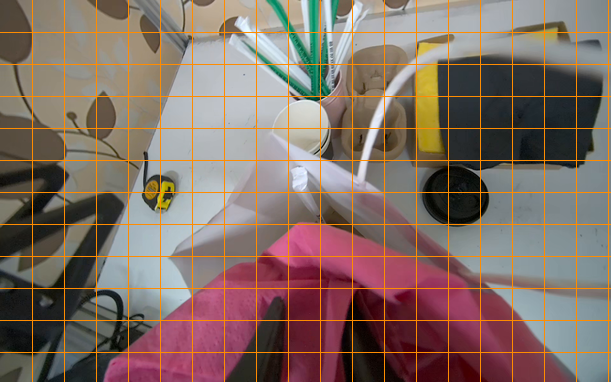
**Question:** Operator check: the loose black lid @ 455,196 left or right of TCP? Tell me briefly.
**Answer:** To center on the loose black lid @ 455,196, the arm must translate right.

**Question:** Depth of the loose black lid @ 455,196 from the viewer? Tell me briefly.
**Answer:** Along the camera's viewing axis, the loose black lid @ 455,196 is 32.7 centimeters out.

